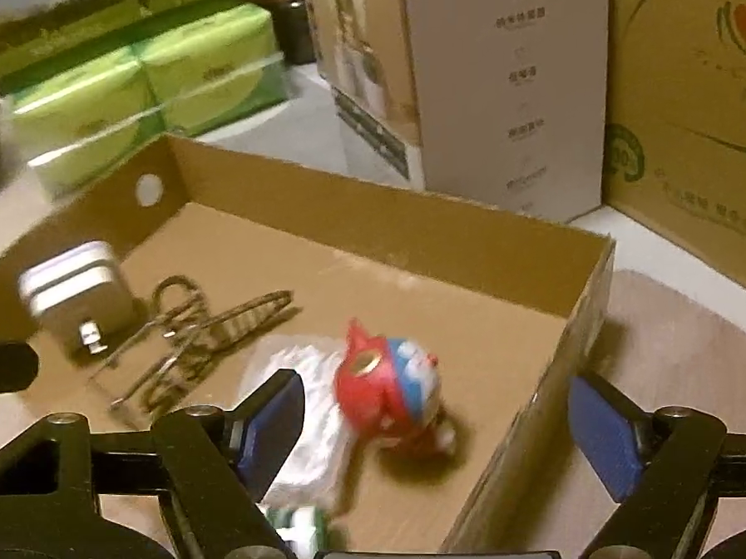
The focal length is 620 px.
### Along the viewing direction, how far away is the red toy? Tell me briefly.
From where the picture was taken, the red toy is about 233 millimeters away.

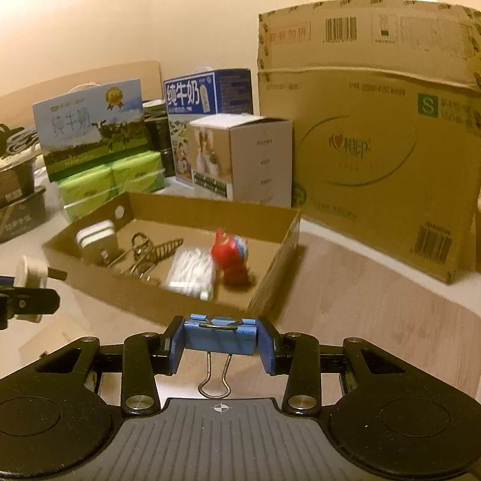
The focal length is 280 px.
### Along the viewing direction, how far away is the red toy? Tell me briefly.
From where the picture was taken, the red toy is about 311 millimeters away.

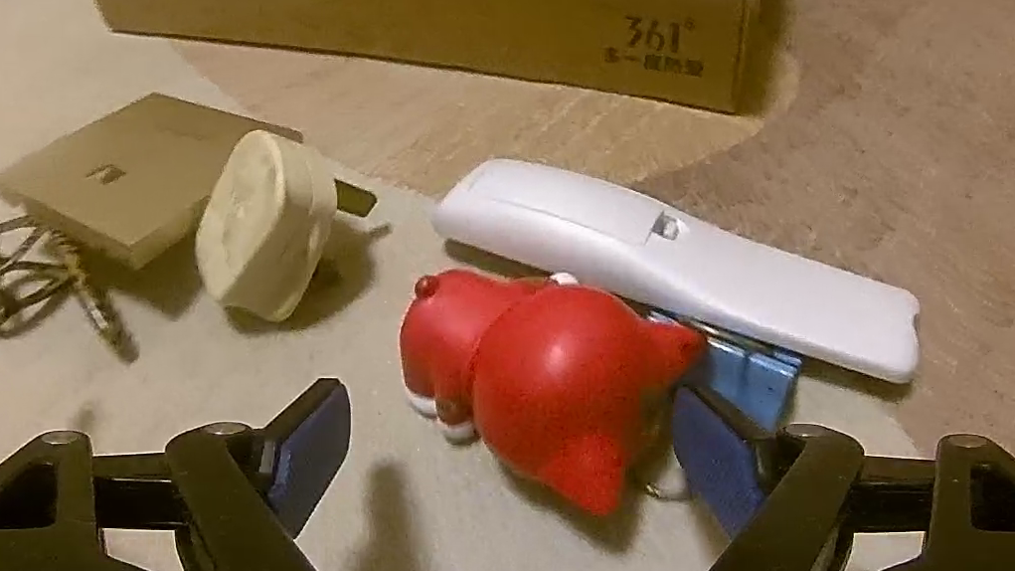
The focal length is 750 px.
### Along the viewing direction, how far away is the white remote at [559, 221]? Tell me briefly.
From where the picture was taken, the white remote at [559, 221] is about 209 millimeters away.

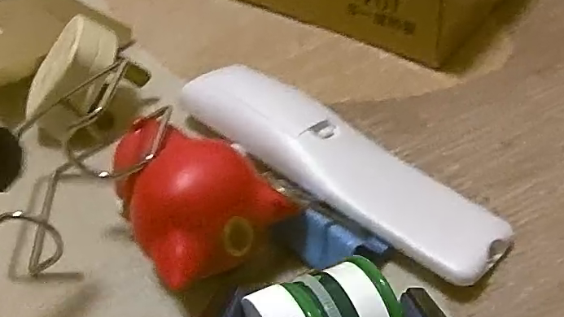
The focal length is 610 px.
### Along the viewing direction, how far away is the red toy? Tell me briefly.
From where the picture was taken, the red toy is about 179 millimeters away.

